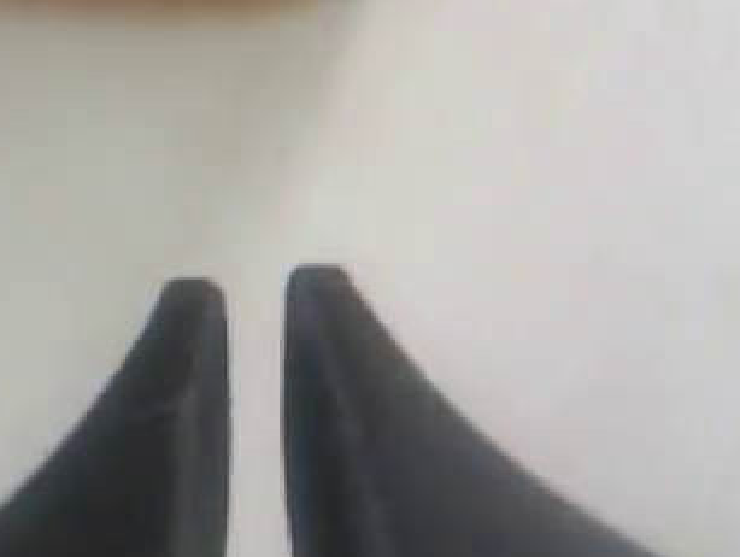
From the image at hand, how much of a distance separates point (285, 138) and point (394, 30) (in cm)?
5.0

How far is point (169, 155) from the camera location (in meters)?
0.397

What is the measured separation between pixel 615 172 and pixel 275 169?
106mm

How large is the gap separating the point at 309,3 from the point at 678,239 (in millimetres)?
137

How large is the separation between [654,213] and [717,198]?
1.7 centimetres

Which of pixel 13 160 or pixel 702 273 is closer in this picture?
pixel 702 273

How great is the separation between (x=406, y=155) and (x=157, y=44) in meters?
0.097

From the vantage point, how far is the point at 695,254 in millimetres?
354

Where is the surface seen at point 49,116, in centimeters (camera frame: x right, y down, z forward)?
(-11.4, -5.7, 41.0)

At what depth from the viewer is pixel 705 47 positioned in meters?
0.354

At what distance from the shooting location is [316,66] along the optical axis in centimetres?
38.5

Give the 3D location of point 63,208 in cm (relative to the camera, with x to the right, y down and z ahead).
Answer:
(-10.7, -2.4, 40.7)

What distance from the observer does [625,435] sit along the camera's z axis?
357 mm

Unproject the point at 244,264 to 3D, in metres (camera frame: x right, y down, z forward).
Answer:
(-0.041, -0.004, 0.389)

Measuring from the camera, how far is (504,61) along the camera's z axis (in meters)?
0.369

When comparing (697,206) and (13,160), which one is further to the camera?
(13,160)

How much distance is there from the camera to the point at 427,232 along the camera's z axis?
37.4 centimetres

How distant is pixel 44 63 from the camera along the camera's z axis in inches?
16.21

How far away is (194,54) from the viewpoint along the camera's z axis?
397 millimetres

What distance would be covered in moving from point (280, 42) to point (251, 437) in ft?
0.423
